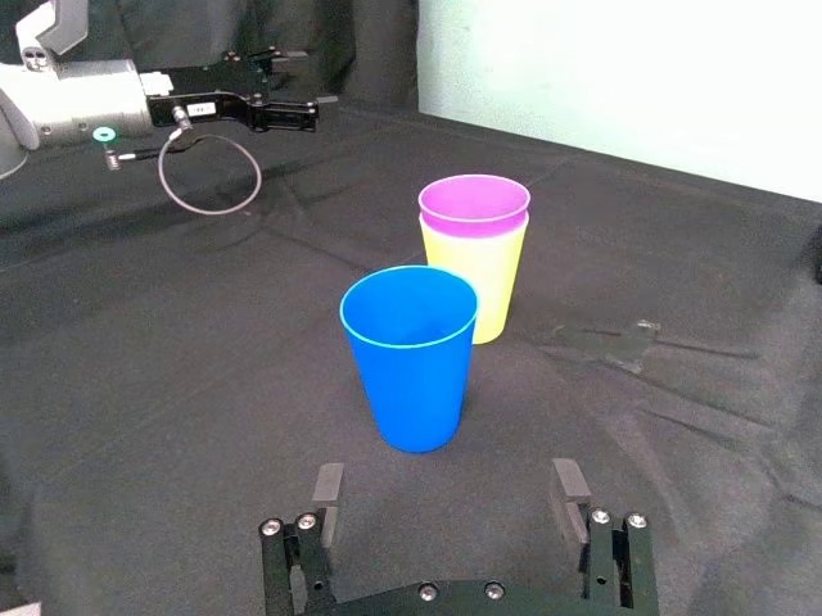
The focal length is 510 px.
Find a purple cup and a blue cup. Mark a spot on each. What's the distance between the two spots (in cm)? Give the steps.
Purple cup: pixel (474, 204), depth ≈ 32.2 cm
Blue cup: pixel (411, 353), depth ≈ 20.7 cm
Difference in the image plane ≈ 9.5 cm
Depth difference = 32.2 - 20.7 = 11.5 cm
Straight-line distance = √(difference in the image plane² + depth difference²) = √(9.5² + 11.5²) = 14.9 cm
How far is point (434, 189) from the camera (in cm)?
30.9
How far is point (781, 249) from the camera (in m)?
0.403
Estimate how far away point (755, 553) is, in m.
0.213
